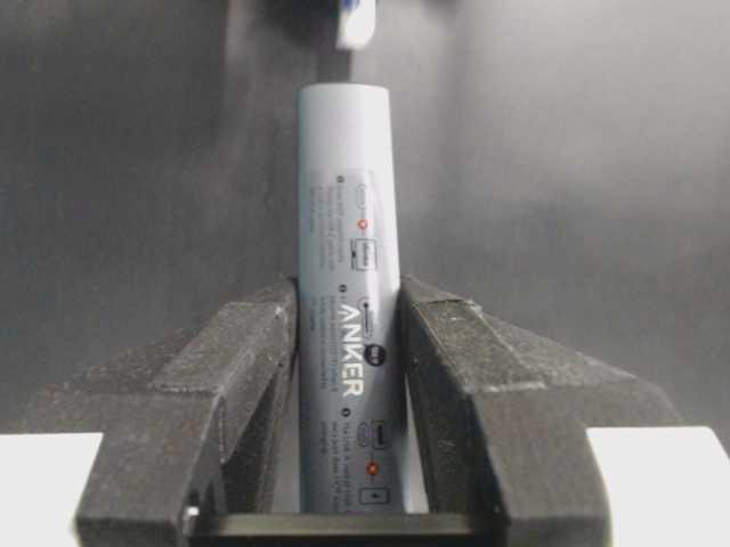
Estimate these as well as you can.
The photo places point (181, 55) at a depth of 249 mm.
The real-world distance between point (220, 185) and point (532, 245) is approximately 110 mm.
The Euclidean distance from point (543, 211) to point (122, 88) measures 152 mm.
From the viewpoint of this photo, point (259, 199) is 245 mm away.
The estimated distance from point (181, 55) to point (648, 98) is 168 mm.
